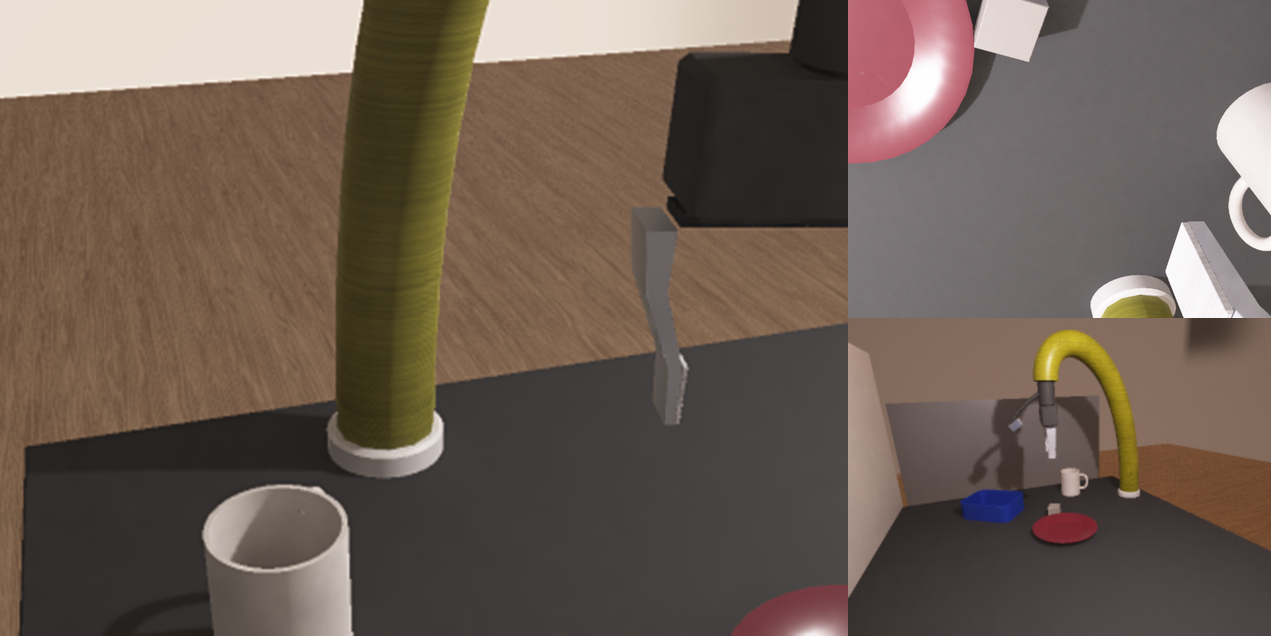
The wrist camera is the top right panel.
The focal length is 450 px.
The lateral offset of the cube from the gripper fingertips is 0.009m to the right.
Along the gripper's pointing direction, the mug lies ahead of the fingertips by 0.173m.
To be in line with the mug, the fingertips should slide 0.188m to the right.
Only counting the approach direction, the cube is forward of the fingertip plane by 0.187m.
